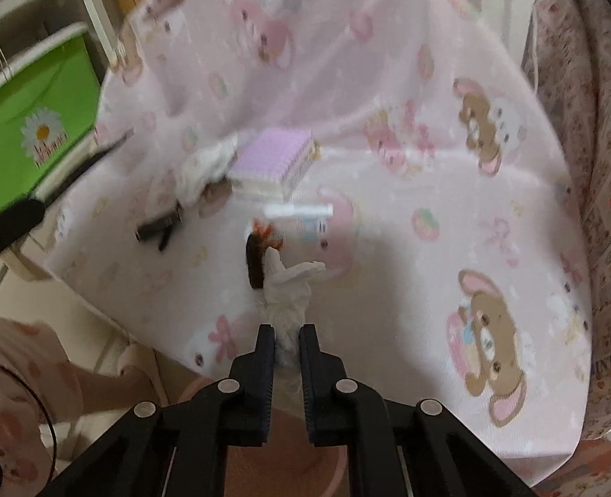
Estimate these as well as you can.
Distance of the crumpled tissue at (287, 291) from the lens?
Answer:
It's roughly 139 mm from the lens.
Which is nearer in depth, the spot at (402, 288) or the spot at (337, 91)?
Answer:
The spot at (402, 288).
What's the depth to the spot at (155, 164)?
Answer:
I'd estimate 292 mm.
